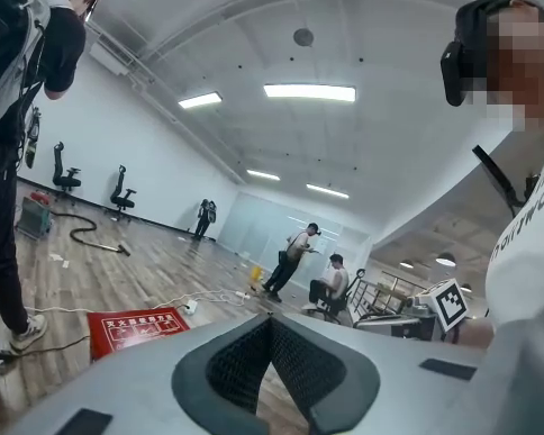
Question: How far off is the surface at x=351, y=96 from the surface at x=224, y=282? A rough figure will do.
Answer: 3.2 metres.

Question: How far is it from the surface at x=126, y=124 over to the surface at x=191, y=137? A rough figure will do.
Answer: 1.7 metres.

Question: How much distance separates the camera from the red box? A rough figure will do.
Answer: 0.4 metres.

